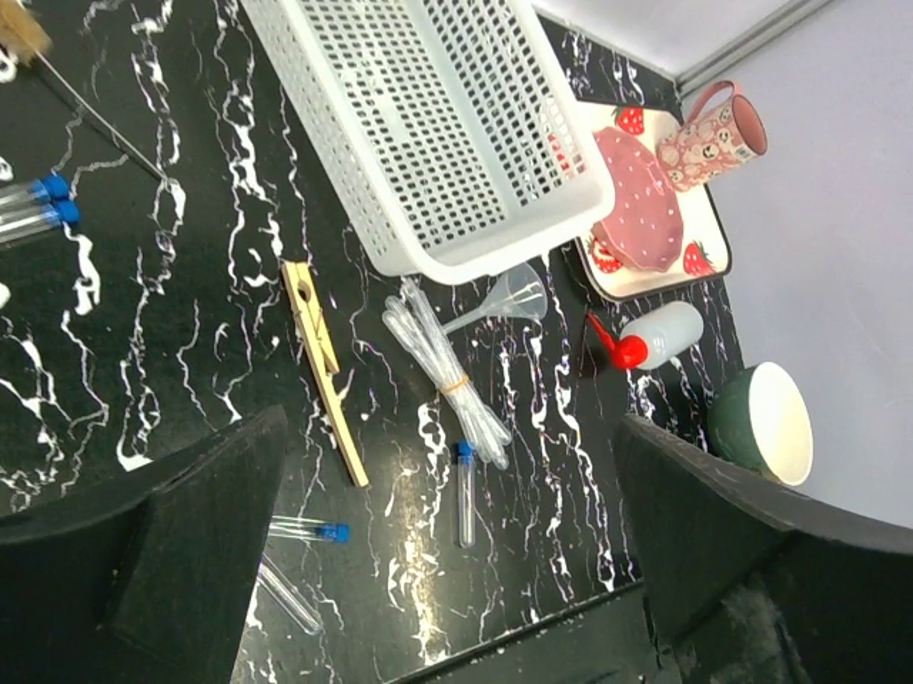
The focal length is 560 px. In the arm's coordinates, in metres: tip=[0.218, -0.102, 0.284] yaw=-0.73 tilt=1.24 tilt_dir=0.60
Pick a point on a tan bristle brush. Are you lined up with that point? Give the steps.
Tan bristle brush: at (23, 36)
Spot straight below the gripper: (209, 475)
Offset right in the image ≈ -0.149 m
Offset up in the image ≈ 0.263 m
Image right, in the arm's axes = (cos(yaw), sin(yaw)) = (cos(-0.73), sin(-0.73)) = (0.745, -0.667)
Image up, in the arm's axes = (-sin(yaw), cos(yaw)) = (0.667, 0.745)
Move = offset right × image right + offset up × image up = -0.149 × (0.745, -0.667) + 0.263 × (0.667, 0.745) = (0.064, 0.295) m
Target = tip + move = (0.218, -0.102) + (0.064, 0.295) = (0.282, 0.193) m
Length of the move = √(0.064² + 0.295²) = 0.302 m
Lined up (within 0.02 m)? 0.302 ≥ 0.02, so no
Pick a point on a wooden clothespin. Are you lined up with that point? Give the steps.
Wooden clothespin: at (300, 284)
Spot straight below the gripper: (209, 475)
Offset right in the image ≈ 0.046 m
Offset up in the image ≈ 0.145 m
Image right, in the arm's axes = (cos(yaw), sin(yaw)) = (cos(-0.73), sin(-0.73)) = (0.745, -0.667)
Image up, in the arm's axes = (-sin(yaw), cos(yaw)) = (0.667, 0.745)
Move = offset right × image right + offset up × image up = 0.046 × (0.745, -0.667) + 0.145 × (0.667, 0.745) = (0.131, 0.077) m
Target = tip + move = (0.218, -0.102) + (0.131, 0.077) = (0.349, -0.025) m
Length of the move = √(0.131² + 0.077²) = 0.152 m
Lined up (within 0.02 m)? 0.152 ≥ 0.02, so no
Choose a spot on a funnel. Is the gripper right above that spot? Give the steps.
Funnel: at (518, 292)
Spot straight below the gripper: (209, 475)
Offset right in the image ≈ 0.240 m
Offset up in the image ≈ 0.176 m
Image right, in the arm's axes = (cos(yaw), sin(yaw)) = (cos(-0.73), sin(-0.73)) = (0.745, -0.667)
Image up, in the arm's axes = (-sin(yaw), cos(yaw)) = (0.667, 0.745)
Move = offset right × image right + offset up × image up = 0.240 × (0.745, -0.667) + 0.176 × (0.667, 0.745) = (0.296, -0.029) m
Target = tip + move = (0.218, -0.102) + (0.296, -0.029) = (0.514, -0.131) m
Length of the move = √(0.296² + (-0.029)²) = 0.297 m
Lined up (within 0.02 m)? 0.297 ≥ 0.02, so no
